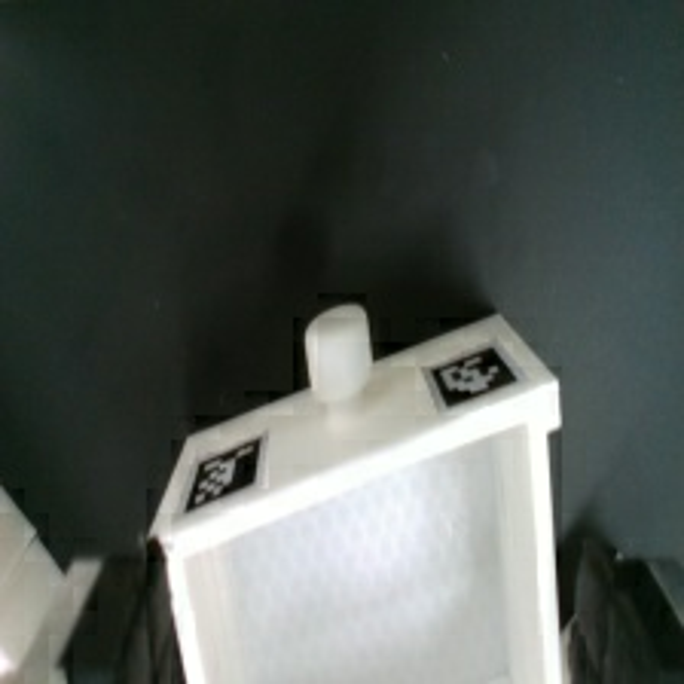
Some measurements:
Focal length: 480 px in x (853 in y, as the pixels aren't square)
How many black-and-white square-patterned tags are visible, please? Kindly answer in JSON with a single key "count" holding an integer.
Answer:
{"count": 2}
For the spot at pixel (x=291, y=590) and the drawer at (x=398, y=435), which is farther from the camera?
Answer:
The spot at pixel (x=291, y=590).
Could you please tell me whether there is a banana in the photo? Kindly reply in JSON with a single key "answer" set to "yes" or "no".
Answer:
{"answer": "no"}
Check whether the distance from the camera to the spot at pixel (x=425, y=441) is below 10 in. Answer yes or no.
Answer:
Yes.
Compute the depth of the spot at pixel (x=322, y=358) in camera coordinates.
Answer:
Around 5.4 in.
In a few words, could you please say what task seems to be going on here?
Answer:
Opening or closing a drawer
